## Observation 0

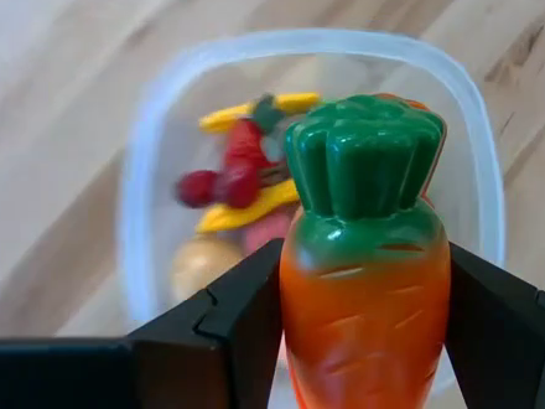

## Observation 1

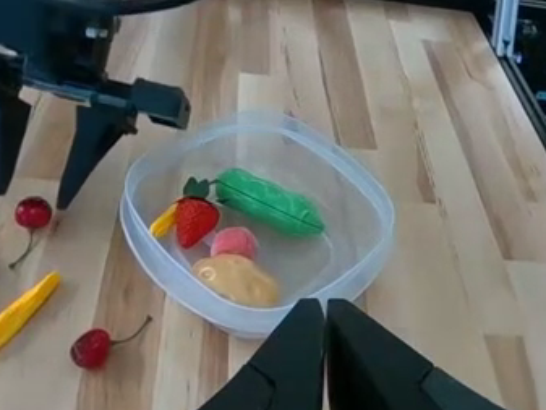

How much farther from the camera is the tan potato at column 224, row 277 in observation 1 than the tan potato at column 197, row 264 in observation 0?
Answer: 165 millimetres.
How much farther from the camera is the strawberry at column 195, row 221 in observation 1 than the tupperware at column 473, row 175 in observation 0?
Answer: 156 millimetres.
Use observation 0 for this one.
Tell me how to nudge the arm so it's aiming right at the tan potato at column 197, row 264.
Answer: 71 millimetres left / 40 millimetres down.
